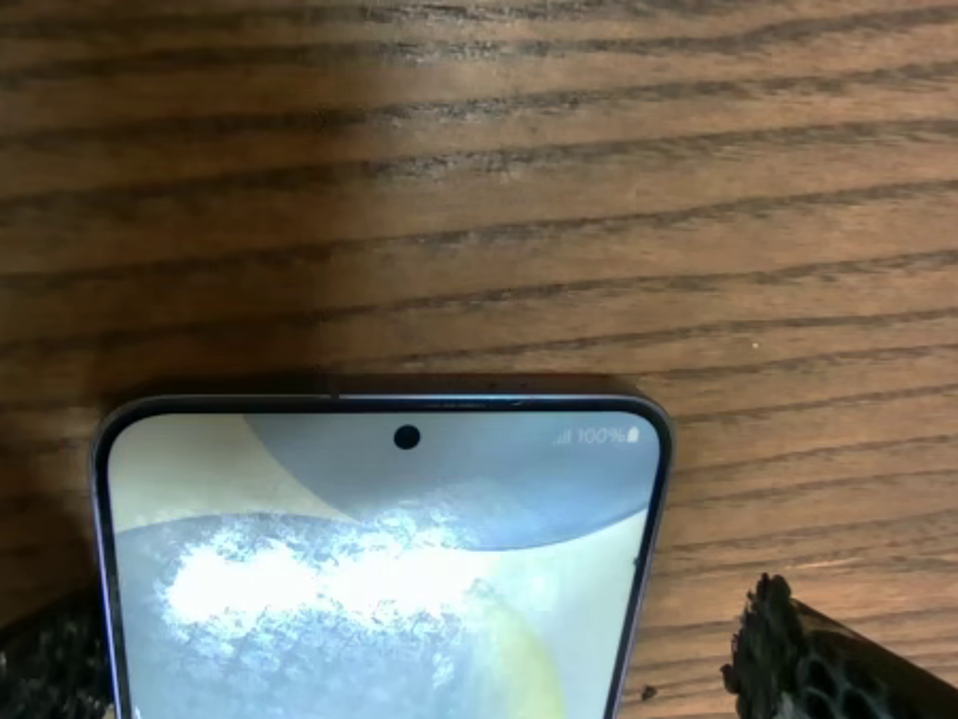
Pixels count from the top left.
**Question:** Homework: given the wrist camera view, must the robot's hand move up or down to point directly at the phone at [374, 548]?
**Answer:** up

**Question:** Guess how far the phone at [374, 548] is from the lens. Use cm. Roughly is fine.
**Answer:** 9

